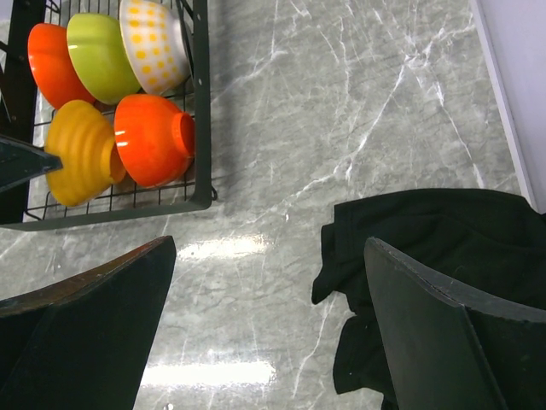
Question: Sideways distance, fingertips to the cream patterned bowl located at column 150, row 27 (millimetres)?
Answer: 142 millimetres left

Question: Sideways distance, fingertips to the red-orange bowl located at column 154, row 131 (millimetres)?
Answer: 130 millimetres left

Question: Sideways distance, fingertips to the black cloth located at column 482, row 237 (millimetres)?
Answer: 207 millimetres right

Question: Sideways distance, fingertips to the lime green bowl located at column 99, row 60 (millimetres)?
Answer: 212 millimetres left

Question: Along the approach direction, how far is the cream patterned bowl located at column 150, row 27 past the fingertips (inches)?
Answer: 12.0 inches

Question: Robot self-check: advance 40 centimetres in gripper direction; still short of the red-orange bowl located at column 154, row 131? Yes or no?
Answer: no

